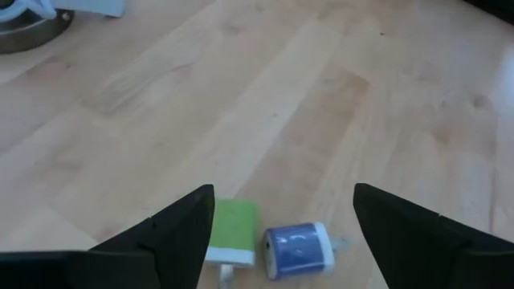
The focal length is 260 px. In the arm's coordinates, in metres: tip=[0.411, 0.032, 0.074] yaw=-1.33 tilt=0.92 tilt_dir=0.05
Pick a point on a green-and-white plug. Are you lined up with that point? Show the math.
Green-and-white plug: pixel (233, 233)
Going straight down, the gripper lands at: (258, 222)
Offset right in the image: about -0.014 m
Offset up in the image: about -0.007 m
Image right, in the arm's axes = (cos(yaw), sin(yaw)) = (cos(-1.33), sin(-1.33)) = (0.238, -0.971)
Image up, in the arm's axes = (-sin(yaw), cos(yaw)) = (0.971, 0.238)
Move = offset right * image right + offset up * image up = -0.014 * (0.238, -0.971) + (-0.007) * (0.971, 0.238) = (-0.010, 0.012) m
New position = tip + move = (0.411, 0.032) + (-0.010, 0.012) = (0.401, 0.044) m
Length of the move = sqrt((-0.010)^2 + 0.012^2) = 0.016 m
Lined up (within 0.02 m)? 0.016 < 0.02, so yes
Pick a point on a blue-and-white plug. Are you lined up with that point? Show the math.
Blue-and-white plug: pixel (299, 249)
Going straight down, the gripper lands at: (258, 222)
Offset right in the image: about 0.022 m
Offset up in the image: about -0.014 m
Image right, in the arm's axes = (cos(yaw), sin(yaw)) = (cos(-1.33), sin(-1.33)) = (0.238, -0.971)
Image up, in the arm's axes = (-sin(yaw), cos(yaw)) = (0.971, 0.238)
Move = offset right * image right + offset up * image up = 0.022 * (0.238, -0.971) + (-0.014) * (0.971, 0.238) = (-0.008, -0.025) m
New position = tip + move = (0.411, 0.032) + (-0.008, -0.025) = (0.403, 0.007) m
Length of the move = sqrt((-0.008)^2 + (-0.025)^2) = 0.026 m
Lined up (within 0.02 m)? 0.026 >= 0.02, so no
